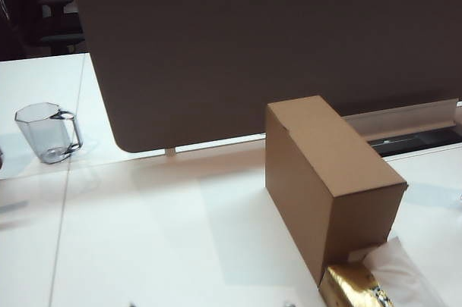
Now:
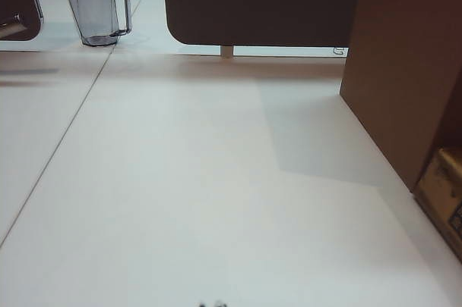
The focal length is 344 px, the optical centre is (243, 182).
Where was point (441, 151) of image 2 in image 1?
[328, 268]
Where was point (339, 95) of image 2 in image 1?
[265, 187]
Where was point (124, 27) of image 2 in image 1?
[76, 141]
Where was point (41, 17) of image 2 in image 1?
[1, 154]
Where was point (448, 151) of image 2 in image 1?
[333, 268]
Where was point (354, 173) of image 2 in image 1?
[279, 277]
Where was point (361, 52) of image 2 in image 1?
[274, 168]
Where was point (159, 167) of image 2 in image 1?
[134, 303]
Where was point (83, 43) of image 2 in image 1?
[41, 162]
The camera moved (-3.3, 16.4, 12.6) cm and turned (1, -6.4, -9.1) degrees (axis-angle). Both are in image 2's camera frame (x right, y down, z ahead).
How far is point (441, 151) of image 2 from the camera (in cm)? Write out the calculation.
Same point in image 1: (328, 268)
Lens distortion: small
Corrected for the turn = (328, 268) rotated by (-1, 6.4, 9.1) degrees = (354, 293)
Parallax in y = 293 - 151 = 142 px
Pixels from centre = 293 - 182 = 111 px
Depth = (focal length × move down - pixels from centre × move ahead) / parallax = (344 × 16.4 - 111 × 12.6) / 142 = (5641.6 - 1398.6) / 142 = 4243 / 142 = 29.9 cm
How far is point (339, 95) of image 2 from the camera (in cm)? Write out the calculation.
Same point in image 1: (265, 187)
Lens distortion: small
Corrected for the turn = (265, 187) rotated by (-1, 6.4, 9.1) degrees = (302, 200)
Parallax in y = 200 - 95 = 105 px
Pixels from centre = 200 - 182 = 18 px
Depth = (focal length × move down - pixels from centre × move ahead) / parallax = (344 × 16.4 - 18 × 12.6) / 105 = (5641.6 - 226.8) / 105 = 5414.8 / 105 = 51.6 cm
